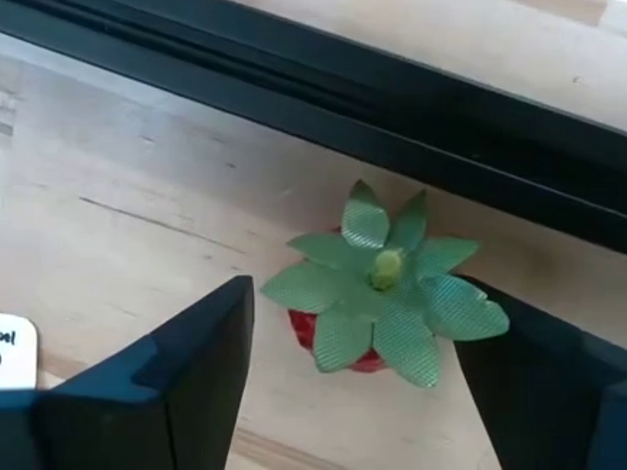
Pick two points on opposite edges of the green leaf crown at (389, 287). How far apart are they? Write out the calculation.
True span: about 3.4 cm
Edges: (312, 347), (455, 238)
Apparent span = sqrt((455 - 312)^2 + (347 - 238)^2) = 180 px
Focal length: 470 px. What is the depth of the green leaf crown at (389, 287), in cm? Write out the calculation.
Depth = focal length * true span / apparent span = 470 * 3.4 / 180 = 8.9 cm
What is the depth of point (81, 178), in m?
0.122
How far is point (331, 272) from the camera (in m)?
0.088
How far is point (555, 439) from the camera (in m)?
0.068
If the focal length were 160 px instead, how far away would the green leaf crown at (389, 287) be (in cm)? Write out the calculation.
Depth = focal length * true span / apparent span = 160 * 3.4 / 180 = 3.0 cm
